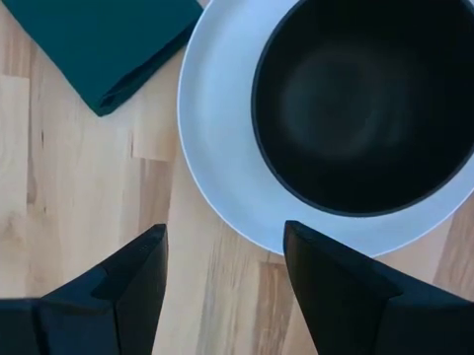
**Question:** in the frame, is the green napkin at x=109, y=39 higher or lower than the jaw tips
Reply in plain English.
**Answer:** The green napkin at x=109, y=39 is higher in the frame.

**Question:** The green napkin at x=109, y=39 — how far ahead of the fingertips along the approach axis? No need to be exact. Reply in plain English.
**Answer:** 170 millimeters forward.

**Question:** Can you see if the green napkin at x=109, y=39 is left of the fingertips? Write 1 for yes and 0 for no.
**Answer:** 1

